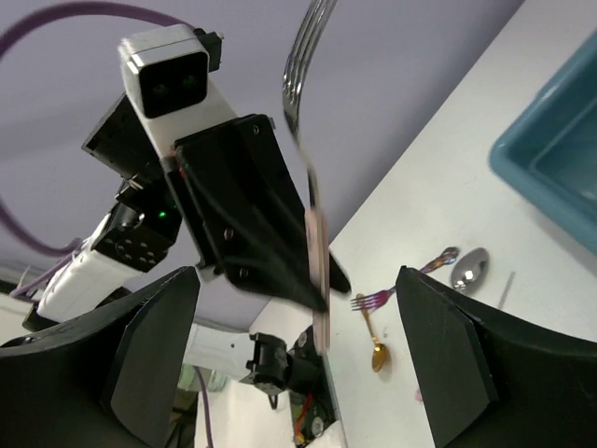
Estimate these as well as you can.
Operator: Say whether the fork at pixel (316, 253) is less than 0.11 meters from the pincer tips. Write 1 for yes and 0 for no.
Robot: 1
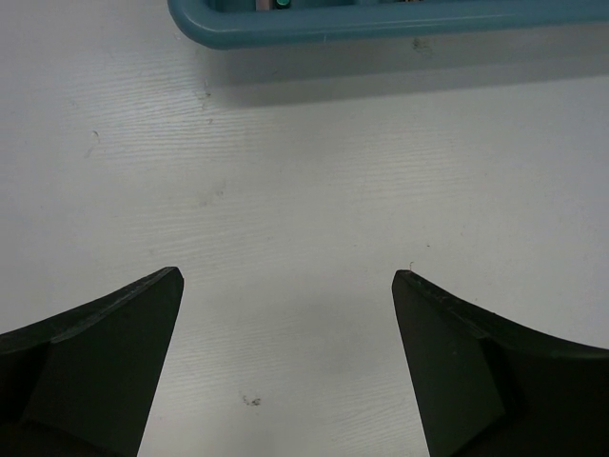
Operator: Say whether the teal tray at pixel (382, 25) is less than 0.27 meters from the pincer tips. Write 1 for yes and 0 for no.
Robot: 1
